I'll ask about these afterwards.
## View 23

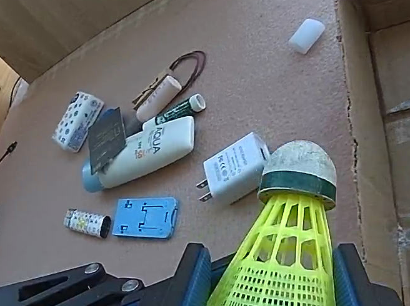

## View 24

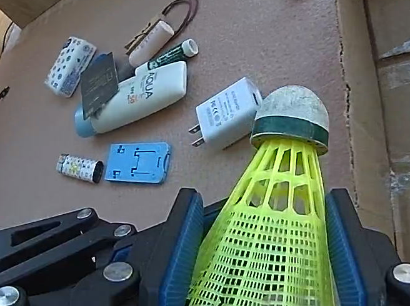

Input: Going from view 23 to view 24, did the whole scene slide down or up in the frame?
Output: up
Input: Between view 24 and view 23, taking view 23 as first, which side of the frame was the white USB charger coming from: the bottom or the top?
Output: the bottom
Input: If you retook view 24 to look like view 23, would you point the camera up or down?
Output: up
